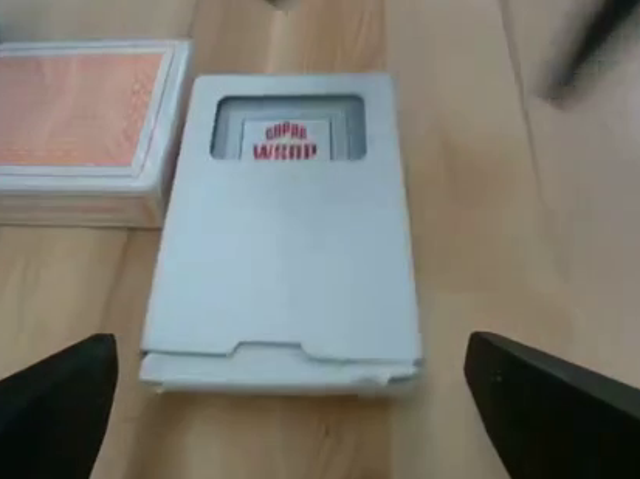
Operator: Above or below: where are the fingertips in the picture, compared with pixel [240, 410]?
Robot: Above
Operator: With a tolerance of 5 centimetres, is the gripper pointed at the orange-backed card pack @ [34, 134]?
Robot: No
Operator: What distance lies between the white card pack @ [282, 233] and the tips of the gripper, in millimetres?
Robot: Approximately 31 millimetres
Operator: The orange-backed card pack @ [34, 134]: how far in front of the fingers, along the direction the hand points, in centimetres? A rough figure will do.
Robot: Approximately 6 centimetres
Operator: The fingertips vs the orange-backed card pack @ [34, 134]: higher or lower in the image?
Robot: Lower
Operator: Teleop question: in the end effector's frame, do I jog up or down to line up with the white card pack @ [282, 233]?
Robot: Up
